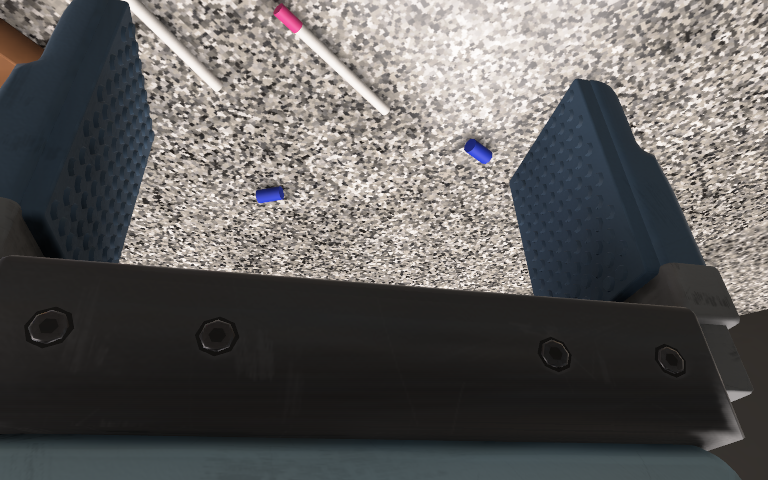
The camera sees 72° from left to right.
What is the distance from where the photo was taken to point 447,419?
0.062m

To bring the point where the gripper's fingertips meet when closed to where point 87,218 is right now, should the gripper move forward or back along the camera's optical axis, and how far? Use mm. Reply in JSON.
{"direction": "back", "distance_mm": 37}

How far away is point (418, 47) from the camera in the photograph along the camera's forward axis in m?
0.464

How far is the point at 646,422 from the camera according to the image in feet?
0.223

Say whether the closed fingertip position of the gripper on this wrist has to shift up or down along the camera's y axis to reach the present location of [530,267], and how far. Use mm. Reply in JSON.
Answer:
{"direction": "down", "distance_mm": 38}

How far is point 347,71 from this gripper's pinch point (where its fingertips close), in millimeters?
366

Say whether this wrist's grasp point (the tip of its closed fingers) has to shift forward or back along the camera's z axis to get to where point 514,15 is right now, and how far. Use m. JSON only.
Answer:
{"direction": "forward", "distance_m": 0.314}

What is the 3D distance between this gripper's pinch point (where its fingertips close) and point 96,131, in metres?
0.057

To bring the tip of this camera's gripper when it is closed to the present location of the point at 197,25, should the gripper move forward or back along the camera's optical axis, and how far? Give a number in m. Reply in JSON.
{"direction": "forward", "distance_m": 0.312}

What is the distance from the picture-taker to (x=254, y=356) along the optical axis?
2.42 inches

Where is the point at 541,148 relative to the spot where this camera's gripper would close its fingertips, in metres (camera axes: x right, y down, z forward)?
(0.047, 0.008, 0.007)

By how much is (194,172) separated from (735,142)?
593mm

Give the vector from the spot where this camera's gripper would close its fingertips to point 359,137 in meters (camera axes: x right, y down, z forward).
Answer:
(-0.019, -0.075, 0.425)

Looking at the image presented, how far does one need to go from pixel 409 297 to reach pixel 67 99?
2.52 inches

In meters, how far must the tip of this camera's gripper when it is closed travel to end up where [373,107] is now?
0.404

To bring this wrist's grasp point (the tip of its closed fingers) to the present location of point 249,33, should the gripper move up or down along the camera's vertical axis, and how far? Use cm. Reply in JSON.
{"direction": "up", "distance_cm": 14.2}

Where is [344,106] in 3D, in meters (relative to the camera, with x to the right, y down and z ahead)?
(-0.038, -0.130, 0.517)

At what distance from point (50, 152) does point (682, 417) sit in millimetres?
97

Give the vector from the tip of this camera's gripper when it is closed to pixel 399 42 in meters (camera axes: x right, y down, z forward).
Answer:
(0.020, -0.139, 0.332)

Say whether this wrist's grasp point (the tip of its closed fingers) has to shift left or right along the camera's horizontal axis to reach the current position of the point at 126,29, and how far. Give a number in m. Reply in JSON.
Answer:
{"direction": "left", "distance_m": 0.042}
